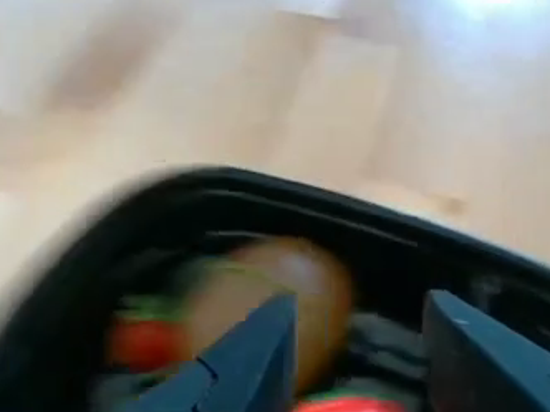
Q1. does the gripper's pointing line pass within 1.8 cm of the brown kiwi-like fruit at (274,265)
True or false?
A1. false

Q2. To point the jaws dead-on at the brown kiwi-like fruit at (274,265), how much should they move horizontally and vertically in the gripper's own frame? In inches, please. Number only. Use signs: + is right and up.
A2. -0.8, -0.9

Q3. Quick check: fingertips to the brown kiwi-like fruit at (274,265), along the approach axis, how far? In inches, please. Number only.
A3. 3.0

